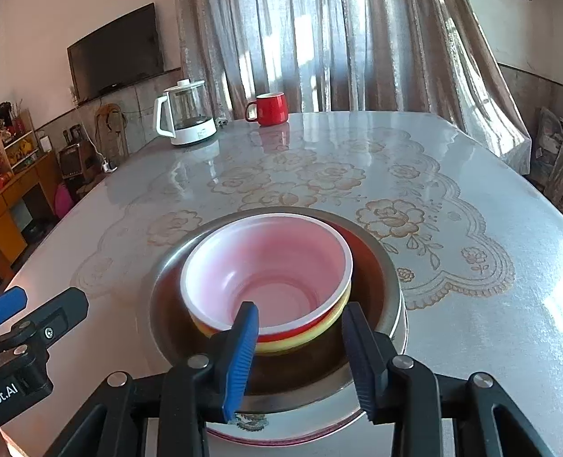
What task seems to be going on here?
The gripper seems to be stacking or unstacking bowls and dishes on a table.
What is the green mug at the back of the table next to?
The mug is red, not green, and it is next to a white and clear kettle or jug.
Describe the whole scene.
A black gripper with blue on its fingers reaches toward a pink bowl nested in a metal bowl, with a plate underneath. They sit on a table with a shiny, flower-patterned covering, and a red mug and a white and clear kettle or jug stand toward the back. Behind the table are light curtains and a dark wall-mounted screen, with a cluttered wooden desk or shelf at the left.
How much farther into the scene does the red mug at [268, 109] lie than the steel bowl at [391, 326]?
approx. 58.3 centimetres
